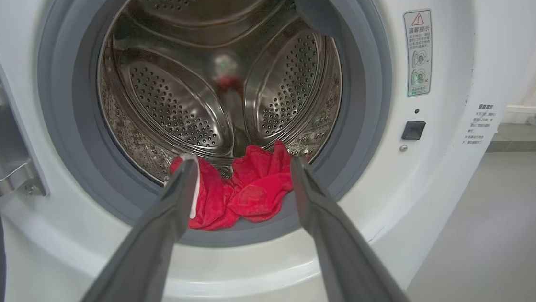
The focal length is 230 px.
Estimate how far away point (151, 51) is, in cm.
53.1
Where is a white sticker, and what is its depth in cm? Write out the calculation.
Location: (418, 24)
Endpoints: (417, 10), (421, 94)
Size in the image = sqrt((421 - 417)**2 + (94 - 10)**2) = 84 px
True size ~ 8.1 cm
Distance from the camera = focal length * true size / size in the image = 230 * 8.1 / 84 = 22.2 cm
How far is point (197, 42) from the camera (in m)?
0.53
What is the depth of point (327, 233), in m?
0.07
